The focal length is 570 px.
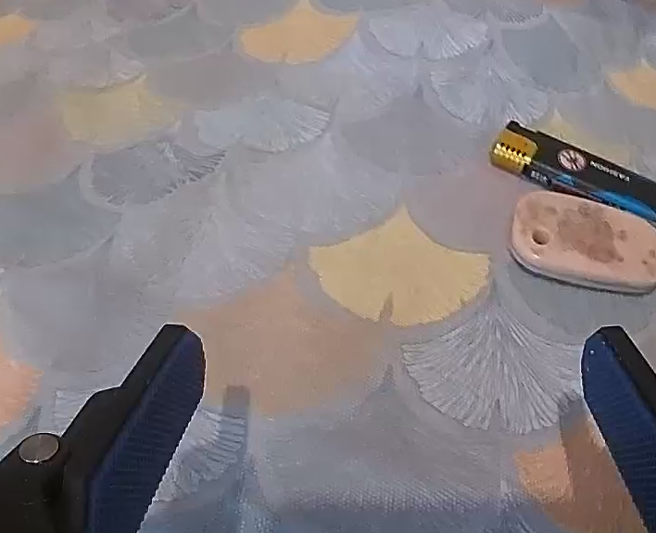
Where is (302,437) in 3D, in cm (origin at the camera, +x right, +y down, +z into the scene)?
(-0.7, 4.5, 14.4)

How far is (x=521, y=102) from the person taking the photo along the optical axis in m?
0.233

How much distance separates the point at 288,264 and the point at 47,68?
0.179m

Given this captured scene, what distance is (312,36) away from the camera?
0.840ft

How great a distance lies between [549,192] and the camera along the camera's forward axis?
187 millimetres

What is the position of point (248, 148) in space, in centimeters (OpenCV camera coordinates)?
(-3.1, -4.4, 21.4)

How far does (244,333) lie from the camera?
164 mm

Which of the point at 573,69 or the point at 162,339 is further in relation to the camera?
the point at 573,69

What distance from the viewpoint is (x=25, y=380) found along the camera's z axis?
15.0 centimetres

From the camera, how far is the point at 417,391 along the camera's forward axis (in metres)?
0.152

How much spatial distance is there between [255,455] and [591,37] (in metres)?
0.257

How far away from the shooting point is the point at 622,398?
0.303 feet

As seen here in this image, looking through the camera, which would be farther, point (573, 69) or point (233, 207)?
point (573, 69)

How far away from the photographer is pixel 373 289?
174mm

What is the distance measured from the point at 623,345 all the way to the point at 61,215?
181mm

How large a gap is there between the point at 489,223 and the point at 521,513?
100mm

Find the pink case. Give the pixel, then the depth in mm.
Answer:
[589, 252], 169 mm

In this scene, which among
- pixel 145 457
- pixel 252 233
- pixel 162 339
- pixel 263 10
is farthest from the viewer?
pixel 263 10
